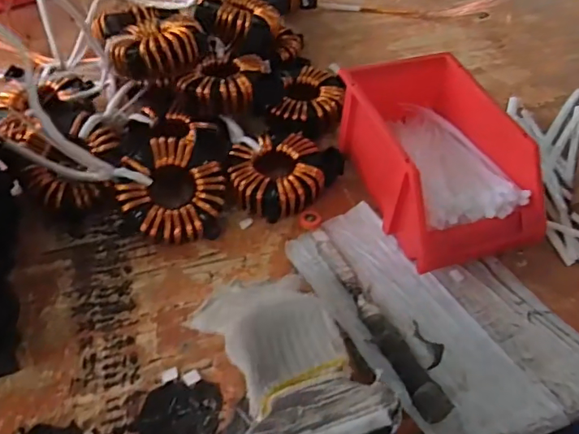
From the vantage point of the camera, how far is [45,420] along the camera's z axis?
0.46 meters

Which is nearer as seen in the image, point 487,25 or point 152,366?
point 152,366

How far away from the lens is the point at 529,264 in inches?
23.51

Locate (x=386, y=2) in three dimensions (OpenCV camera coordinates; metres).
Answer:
(0.191, -0.425, 1.019)

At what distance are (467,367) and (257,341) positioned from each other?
228mm

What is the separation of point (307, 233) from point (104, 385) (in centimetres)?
26.1

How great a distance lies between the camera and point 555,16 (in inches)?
40.21

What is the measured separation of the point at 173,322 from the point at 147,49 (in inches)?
12.94

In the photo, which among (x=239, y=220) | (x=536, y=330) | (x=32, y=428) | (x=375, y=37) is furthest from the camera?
(x=375, y=37)

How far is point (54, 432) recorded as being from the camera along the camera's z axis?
17.71 inches

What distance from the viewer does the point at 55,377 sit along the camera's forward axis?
0.48 meters

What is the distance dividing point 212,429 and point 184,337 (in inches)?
3.70

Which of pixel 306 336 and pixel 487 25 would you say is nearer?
pixel 306 336

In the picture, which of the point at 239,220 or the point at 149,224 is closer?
the point at 149,224

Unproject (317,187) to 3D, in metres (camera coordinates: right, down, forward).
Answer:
(0.034, -0.035, 0.613)

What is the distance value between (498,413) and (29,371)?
1.409 feet

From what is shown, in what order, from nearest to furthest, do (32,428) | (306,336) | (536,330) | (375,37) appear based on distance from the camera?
(306,336)
(32,428)
(536,330)
(375,37)

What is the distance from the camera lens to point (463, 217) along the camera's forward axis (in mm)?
551

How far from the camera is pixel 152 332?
20.29 inches

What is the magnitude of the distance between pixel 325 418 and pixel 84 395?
252 mm

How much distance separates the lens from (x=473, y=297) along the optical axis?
0.55 metres

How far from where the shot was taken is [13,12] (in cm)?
88.0

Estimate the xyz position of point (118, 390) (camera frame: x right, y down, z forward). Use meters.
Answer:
(-0.156, 0.158, 0.475)
